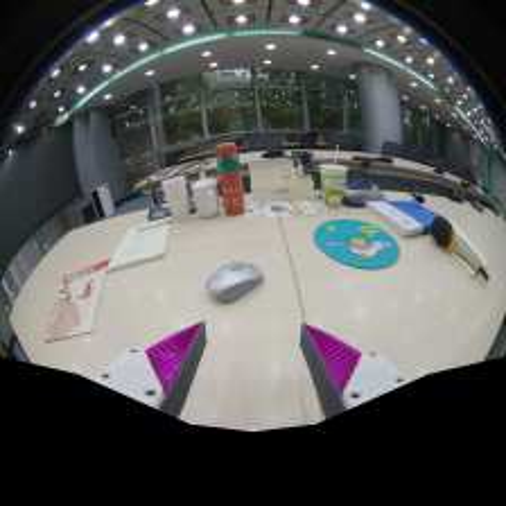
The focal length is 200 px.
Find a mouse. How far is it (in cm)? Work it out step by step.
Pixel: (231, 281)
Opposite edges: (224, 267), (243, 293)
Span in the image = sqrt((243 - 224)^2 + (293 - 267)^2) = 32 px
Actual span: about 5.3 cm
Distance = focal length * actual span / span in the image = 200 * 5.3 / 32 = 33.1 cm
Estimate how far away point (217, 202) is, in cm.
59.2
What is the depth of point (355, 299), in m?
0.29
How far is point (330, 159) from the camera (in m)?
1.54
